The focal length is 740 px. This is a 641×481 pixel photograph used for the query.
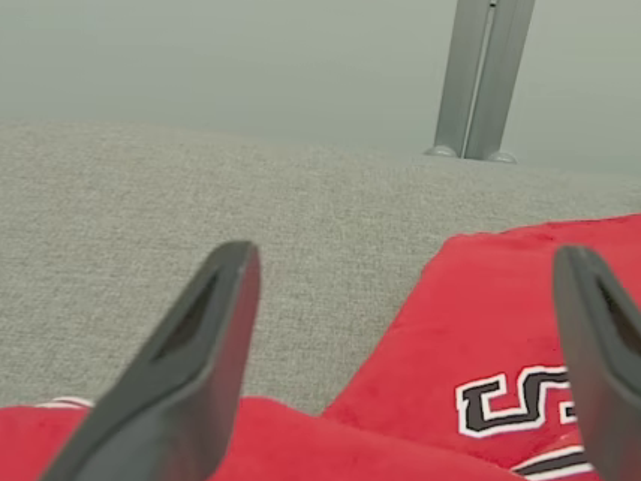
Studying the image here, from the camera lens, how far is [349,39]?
2.386 ft

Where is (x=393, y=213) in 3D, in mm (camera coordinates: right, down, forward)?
(38, -14, 379)

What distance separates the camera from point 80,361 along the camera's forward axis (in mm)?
273

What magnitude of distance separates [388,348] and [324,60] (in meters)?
0.525

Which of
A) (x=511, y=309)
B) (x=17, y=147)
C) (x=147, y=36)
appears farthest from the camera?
(x=147, y=36)

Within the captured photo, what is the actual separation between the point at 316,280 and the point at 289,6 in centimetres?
46.2

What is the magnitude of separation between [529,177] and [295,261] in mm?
180

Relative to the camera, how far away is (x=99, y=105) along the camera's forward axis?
781mm

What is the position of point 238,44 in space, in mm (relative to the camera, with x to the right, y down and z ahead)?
(-81, -196, 736)

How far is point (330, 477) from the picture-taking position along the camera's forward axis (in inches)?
7.51

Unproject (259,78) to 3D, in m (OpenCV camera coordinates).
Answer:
(-0.062, -0.166, 0.753)

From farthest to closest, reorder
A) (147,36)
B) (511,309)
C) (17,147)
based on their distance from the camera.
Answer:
(147,36) → (17,147) → (511,309)

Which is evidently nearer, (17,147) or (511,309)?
(511,309)

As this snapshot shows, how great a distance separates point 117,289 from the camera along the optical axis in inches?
12.15

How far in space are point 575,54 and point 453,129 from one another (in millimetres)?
145

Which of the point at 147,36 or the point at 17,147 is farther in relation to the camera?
the point at 147,36

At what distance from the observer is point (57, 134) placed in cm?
44.7

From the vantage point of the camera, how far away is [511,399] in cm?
24.8

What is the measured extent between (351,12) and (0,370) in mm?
539

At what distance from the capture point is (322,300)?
0.311 meters

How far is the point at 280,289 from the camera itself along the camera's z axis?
0.315 metres

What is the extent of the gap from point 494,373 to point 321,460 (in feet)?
0.287
